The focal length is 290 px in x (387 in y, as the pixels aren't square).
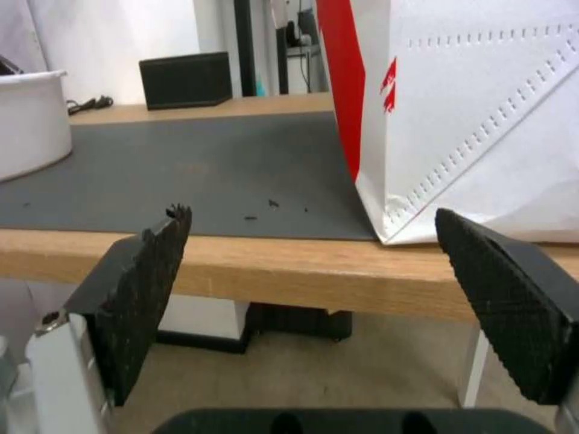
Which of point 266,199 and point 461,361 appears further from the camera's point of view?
point 461,361

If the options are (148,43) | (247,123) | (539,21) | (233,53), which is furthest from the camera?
(233,53)

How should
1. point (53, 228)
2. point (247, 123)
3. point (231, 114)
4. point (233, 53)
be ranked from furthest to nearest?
1. point (233, 53)
2. point (231, 114)
3. point (247, 123)
4. point (53, 228)

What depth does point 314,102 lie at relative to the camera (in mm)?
675

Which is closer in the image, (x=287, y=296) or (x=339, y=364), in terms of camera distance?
(x=287, y=296)

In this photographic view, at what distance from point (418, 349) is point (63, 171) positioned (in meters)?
1.17

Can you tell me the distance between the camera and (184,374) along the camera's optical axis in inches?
44.72

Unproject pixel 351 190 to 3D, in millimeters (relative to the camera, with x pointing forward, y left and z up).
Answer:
(298, -61, 20)

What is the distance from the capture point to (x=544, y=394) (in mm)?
74

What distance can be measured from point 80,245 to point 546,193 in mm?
369

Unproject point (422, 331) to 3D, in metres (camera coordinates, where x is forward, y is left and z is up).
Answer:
(1.195, -0.538, -0.352)

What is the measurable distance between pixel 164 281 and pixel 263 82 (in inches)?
54.26

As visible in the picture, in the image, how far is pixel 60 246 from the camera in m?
0.27

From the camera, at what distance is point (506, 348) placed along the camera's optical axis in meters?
0.09

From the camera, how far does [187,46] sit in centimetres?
84.9

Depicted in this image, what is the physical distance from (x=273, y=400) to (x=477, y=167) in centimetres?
99.1

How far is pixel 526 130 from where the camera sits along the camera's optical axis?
0.595ft

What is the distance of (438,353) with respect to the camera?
111.0cm

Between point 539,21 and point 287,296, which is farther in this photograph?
point 287,296

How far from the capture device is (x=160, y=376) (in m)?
1.14

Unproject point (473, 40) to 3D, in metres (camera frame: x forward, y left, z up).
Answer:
(0.173, -0.109, 0.079)

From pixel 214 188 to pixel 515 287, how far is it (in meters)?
0.29

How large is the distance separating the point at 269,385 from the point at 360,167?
3.233 ft
